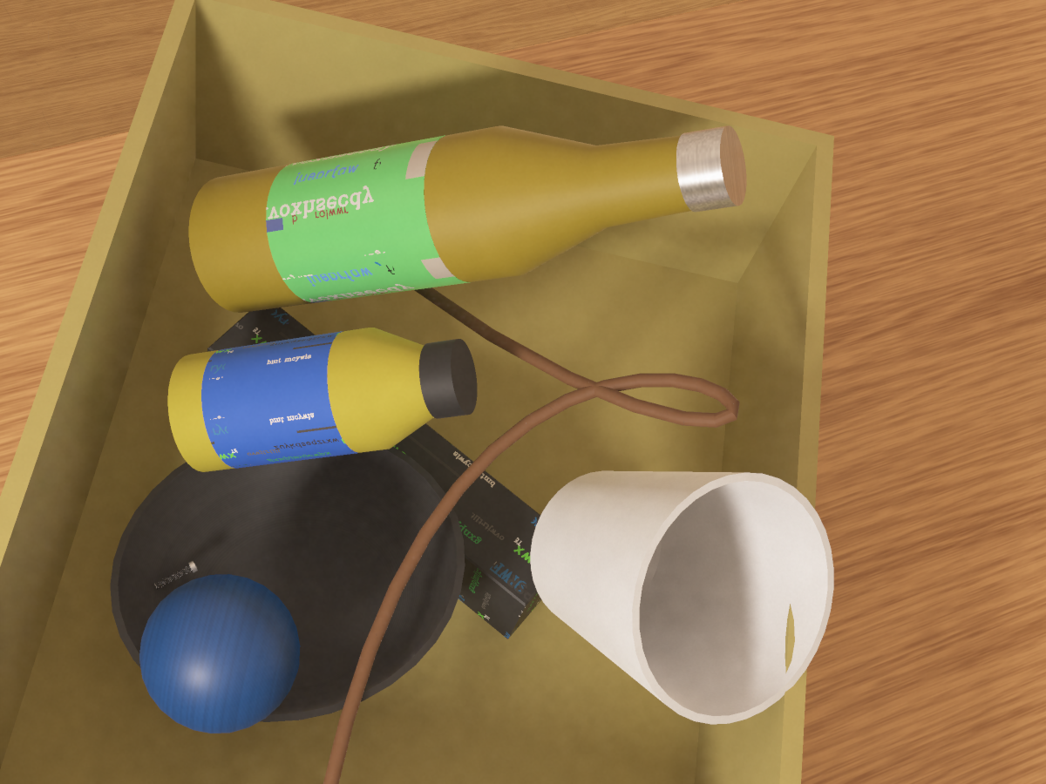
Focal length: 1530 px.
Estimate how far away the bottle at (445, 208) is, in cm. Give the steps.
Real size ≈ 23.6 cm
Opposite edges: (189, 244), (745, 168)
Apparent size = sqrt((745 - 189)^2 + (244 - 168)^2) = 561 px
Distance = focal length * real size / apparent size = 1530 * 23.6 / 561 = 64.4 cm
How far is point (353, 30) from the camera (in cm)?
67.4
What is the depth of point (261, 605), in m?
0.54
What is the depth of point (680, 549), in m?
0.62
